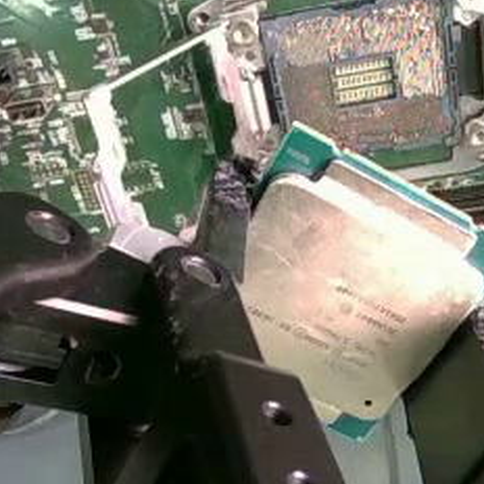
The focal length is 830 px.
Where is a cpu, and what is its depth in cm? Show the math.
Location: (359, 288)
Endpoints: (246, 234), (440, 344)
Size in pixels = √((440 − 246)² + (344 − 234)²) = 223 px
Real size ≈ 4.0 cm
Depth = focal length × real size / size in pixels = 830 × 4.0 / 223 = 14.9 cm
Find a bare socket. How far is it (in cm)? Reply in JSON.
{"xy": [372, 57], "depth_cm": 26.2}
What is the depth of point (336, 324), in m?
0.148
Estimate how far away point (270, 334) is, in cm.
15.0
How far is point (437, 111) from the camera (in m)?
0.272
